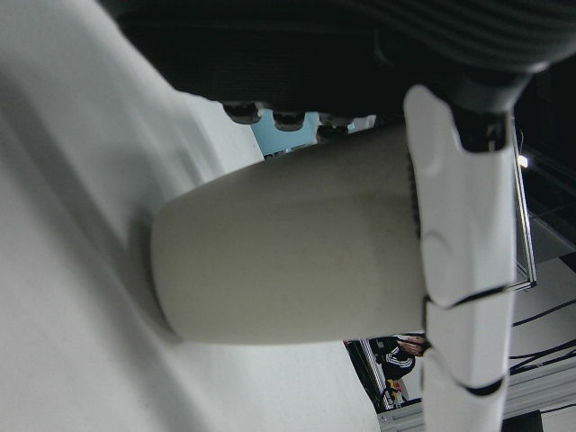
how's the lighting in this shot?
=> it's fairly dim, with soft shadows on the surface.
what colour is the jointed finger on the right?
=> white with black joints
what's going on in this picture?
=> a robot hand with black and white parts is next to a pale cup on a light surface, with some equipment and cables in the background.
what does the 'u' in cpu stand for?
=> unit
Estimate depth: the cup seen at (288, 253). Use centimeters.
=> 11.0 cm
